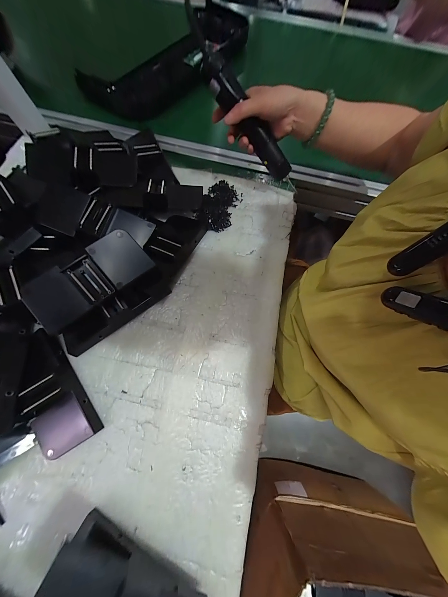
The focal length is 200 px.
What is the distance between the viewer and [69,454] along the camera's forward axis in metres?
0.268

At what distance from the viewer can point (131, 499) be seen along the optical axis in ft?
0.845

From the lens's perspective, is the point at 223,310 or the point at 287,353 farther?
the point at 287,353

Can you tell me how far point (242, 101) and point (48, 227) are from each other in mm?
343

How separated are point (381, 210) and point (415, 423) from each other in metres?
0.194

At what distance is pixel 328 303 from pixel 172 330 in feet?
0.740

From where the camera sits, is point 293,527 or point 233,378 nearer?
point 233,378

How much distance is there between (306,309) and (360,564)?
2.223 ft

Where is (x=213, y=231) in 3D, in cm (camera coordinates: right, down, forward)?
(-2.0, -12.5, 38.5)

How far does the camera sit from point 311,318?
265 millimetres

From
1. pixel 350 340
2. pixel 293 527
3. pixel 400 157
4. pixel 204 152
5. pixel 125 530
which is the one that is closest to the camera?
pixel 350 340

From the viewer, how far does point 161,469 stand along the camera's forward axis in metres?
0.267

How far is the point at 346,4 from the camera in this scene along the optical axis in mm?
643

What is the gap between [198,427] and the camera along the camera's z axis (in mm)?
286

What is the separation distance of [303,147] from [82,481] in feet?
1.986

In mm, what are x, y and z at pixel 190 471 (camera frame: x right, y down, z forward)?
(-45, 227, 269)

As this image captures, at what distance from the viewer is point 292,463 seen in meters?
0.911

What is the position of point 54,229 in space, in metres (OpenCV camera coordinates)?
(-0.257, -0.106, 0.312)

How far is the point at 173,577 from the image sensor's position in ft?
0.720

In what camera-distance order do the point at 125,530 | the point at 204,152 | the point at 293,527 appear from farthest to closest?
the point at 293,527 → the point at 204,152 → the point at 125,530

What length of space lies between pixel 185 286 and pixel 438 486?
0.344 m

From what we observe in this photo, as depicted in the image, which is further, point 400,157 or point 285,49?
point 285,49

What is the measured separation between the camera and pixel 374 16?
60.5cm
